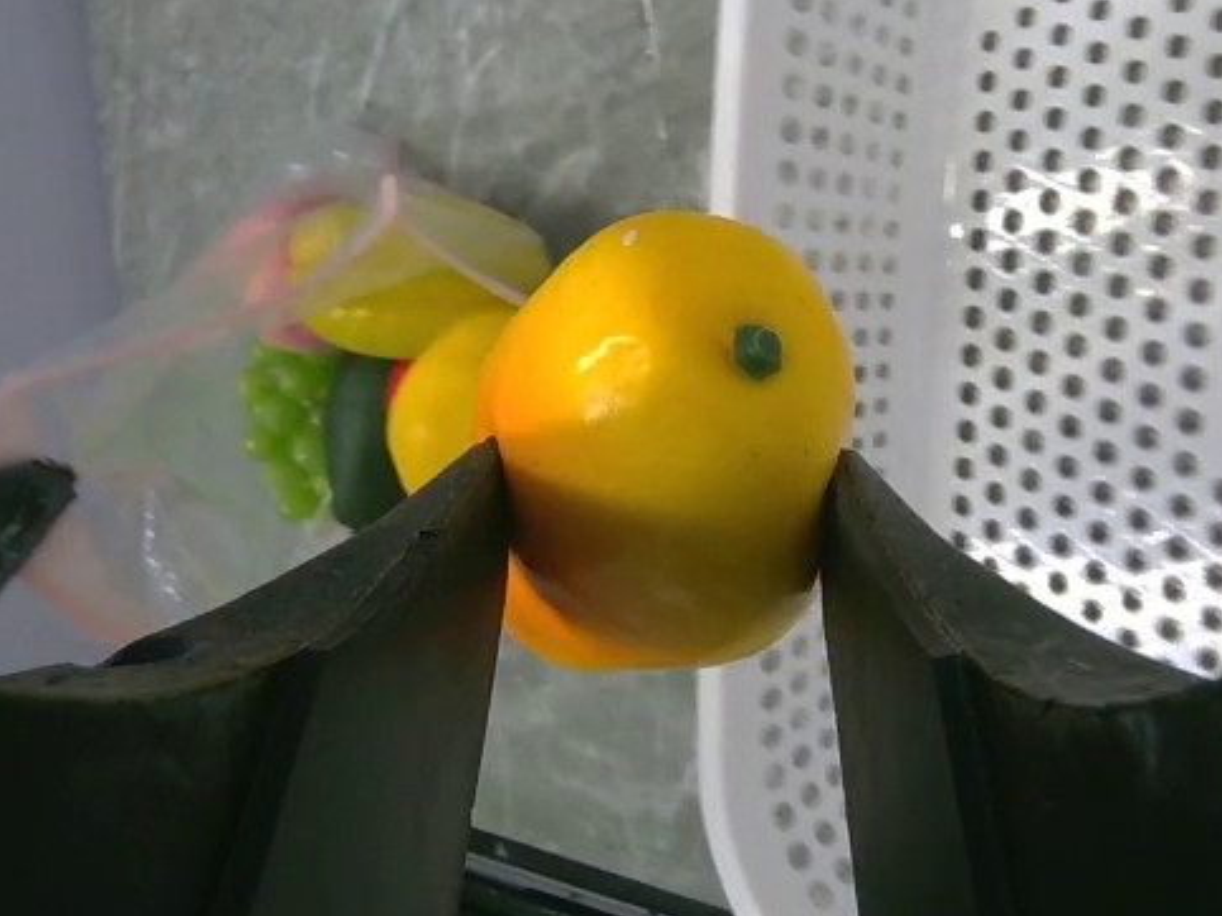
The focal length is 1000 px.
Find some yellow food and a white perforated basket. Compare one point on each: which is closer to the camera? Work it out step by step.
Yellow food: pixel (666, 401), depth ≈ 12.0 cm
White perforated basket: pixel (1104, 84), depth ≈ 28.0 cm
Compare the depths: 12.0 < 28.0
Closer: yellow food
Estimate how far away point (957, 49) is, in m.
0.308
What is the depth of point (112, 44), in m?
0.670
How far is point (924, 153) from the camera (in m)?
0.313
